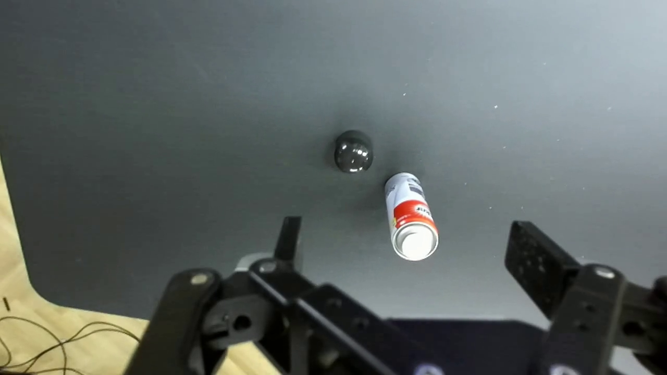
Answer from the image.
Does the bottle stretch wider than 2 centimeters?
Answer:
yes
